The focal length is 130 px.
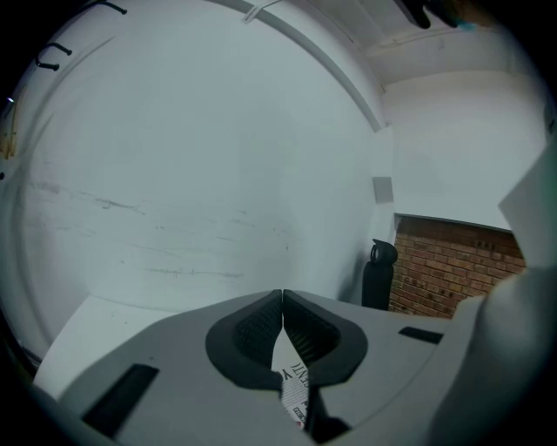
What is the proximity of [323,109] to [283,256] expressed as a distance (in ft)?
2.408

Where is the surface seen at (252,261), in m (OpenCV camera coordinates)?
(-0.088, 0.124, 0.414)

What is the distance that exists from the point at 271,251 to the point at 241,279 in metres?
0.139

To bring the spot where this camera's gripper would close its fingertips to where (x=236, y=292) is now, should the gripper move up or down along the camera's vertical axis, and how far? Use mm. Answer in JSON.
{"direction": "down", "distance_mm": 170}

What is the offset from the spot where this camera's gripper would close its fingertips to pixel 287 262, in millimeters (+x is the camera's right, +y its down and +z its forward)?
(22, 100, 394)

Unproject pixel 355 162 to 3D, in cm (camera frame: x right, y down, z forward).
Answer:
(47.9, -38.9, 72.4)

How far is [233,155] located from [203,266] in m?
0.327

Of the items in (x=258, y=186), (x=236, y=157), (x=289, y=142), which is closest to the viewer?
(x=236, y=157)

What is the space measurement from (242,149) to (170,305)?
0.507 meters

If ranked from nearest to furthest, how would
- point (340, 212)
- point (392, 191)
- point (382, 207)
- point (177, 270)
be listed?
point (177, 270)
point (340, 212)
point (392, 191)
point (382, 207)

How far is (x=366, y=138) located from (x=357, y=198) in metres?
0.540

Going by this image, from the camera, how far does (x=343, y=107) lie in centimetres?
62.0

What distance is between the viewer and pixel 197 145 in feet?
0.945

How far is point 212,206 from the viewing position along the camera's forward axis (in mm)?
332

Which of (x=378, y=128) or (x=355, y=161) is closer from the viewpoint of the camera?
(x=355, y=161)

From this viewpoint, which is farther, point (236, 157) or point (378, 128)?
point (378, 128)

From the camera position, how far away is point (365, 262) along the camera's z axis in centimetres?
97.9

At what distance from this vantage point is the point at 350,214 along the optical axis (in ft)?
2.418

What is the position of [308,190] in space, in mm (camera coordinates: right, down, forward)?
(117, -137, 523)

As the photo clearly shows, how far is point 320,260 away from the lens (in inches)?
24.59

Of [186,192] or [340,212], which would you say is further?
[340,212]

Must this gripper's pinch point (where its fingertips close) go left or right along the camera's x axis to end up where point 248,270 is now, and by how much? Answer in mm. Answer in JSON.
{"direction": "left", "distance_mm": 110}

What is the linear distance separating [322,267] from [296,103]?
77.7 centimetres

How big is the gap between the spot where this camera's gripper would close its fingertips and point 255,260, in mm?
328

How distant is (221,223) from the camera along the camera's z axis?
1.146 feet

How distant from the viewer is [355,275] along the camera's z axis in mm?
902

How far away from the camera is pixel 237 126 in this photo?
336 millimetres
